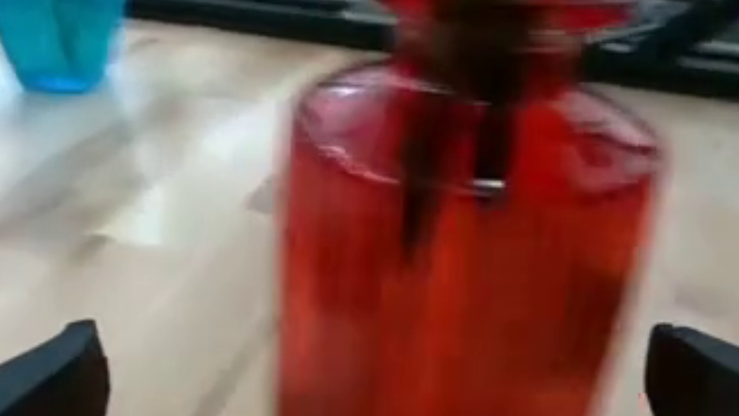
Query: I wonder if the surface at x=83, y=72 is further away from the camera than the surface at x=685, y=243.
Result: Yep.
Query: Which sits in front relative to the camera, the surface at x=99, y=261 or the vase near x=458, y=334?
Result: Going with the vase near x=458, y=334.
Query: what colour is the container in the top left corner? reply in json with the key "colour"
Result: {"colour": "blue"}
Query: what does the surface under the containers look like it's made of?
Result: light-coloured wood
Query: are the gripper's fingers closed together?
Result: no, they're apart
